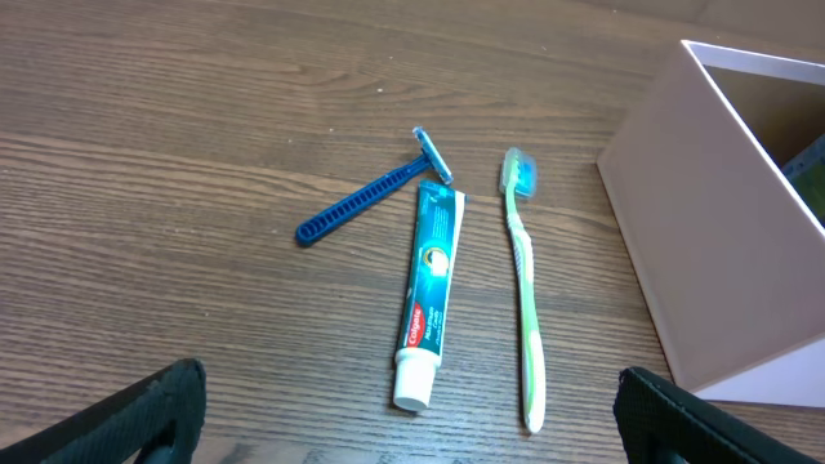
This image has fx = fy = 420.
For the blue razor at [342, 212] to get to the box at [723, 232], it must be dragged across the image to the right.
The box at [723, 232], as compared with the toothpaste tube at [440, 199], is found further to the right in the image.
